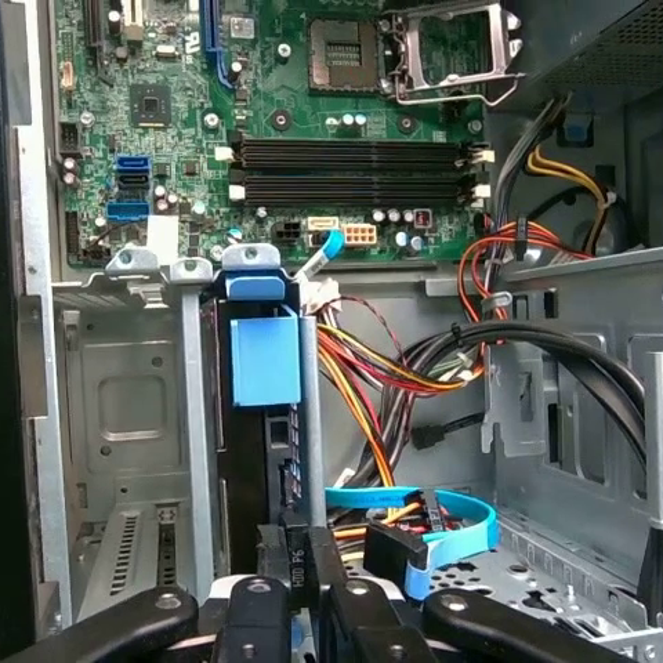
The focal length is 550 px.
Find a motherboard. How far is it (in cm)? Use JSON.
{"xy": [225, 123], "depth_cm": 29.9}
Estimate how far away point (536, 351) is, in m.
0.285
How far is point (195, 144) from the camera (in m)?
0.296
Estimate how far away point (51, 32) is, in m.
0.286
